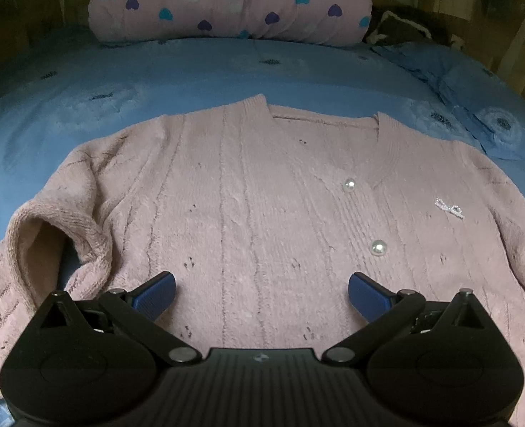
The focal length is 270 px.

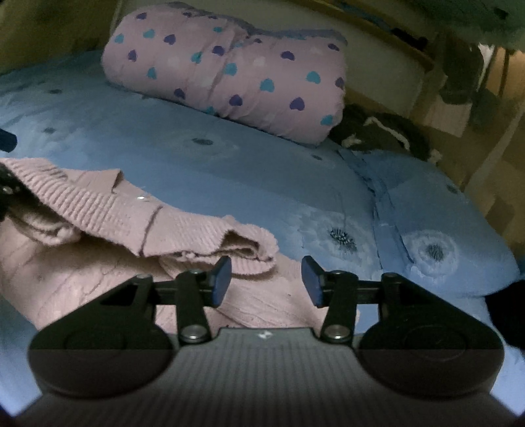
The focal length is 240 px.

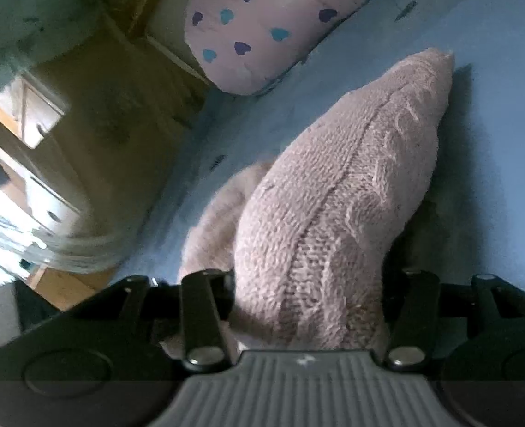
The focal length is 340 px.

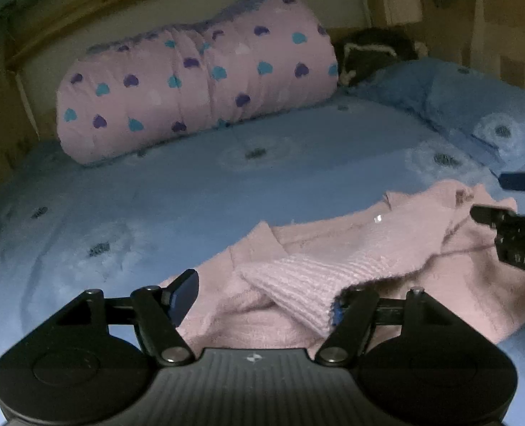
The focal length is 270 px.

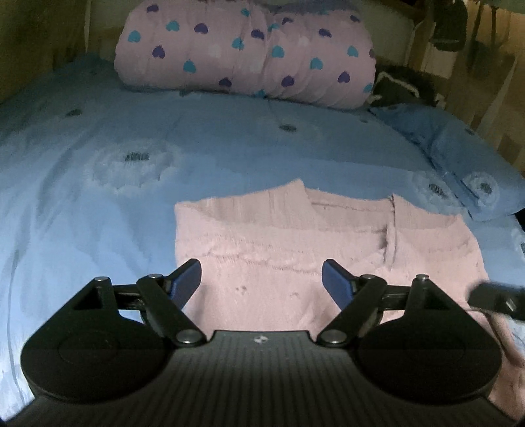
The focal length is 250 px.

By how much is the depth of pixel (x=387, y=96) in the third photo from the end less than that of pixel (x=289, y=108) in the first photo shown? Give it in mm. 178 mm.
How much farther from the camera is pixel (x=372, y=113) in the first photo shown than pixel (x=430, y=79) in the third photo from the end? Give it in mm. 193 mm.
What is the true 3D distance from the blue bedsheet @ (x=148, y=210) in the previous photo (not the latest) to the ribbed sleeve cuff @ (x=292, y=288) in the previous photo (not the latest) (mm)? Around 361 mm.
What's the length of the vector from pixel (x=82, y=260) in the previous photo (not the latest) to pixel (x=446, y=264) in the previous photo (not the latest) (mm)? Around 473 mm.
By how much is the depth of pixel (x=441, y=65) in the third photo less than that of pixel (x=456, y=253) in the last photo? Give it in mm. 92 mm.
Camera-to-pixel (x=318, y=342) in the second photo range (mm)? Around 54 mm.
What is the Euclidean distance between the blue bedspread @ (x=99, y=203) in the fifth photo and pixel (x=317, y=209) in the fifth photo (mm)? Around 290 mm.
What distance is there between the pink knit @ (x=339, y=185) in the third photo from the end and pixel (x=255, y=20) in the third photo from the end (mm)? Around 746 mm.
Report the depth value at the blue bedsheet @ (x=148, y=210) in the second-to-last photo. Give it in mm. Around 436 mm.
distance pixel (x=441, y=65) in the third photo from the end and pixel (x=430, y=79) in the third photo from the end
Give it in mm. Around 34 mm.
